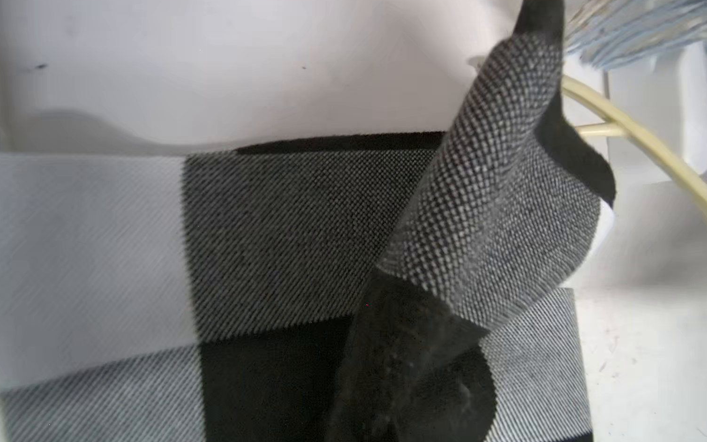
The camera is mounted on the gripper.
Depth comparison between the surface at (643,255) and the surface at (123,93): which is farther? -> The surface at (643,255).
Depth comparison between the surface at (606,291) and the surface at (529,334): which is farther? -> The surface at (606,291).
Depth comparison between the surface at (610,370) and the surface at (256,341): which is farther? -> The surface at (610,370).
In this image, is the surface at (308,250) over 7 cm away from the camera? Write 1 for yes and 0 for no. -> 1
How far is the surface at (606,291) away from the surface at (610,370)? In cm, please. -> 5.3 cm.
In three-dimensional space, how far apart are the surface at (256,341) and the surface at (308,250)? In cm, please. -> 4.4 cm.
What distance is there between the surface at (529,334) and the surface at (643,255)? In cm, please. -> 15.2 cm.
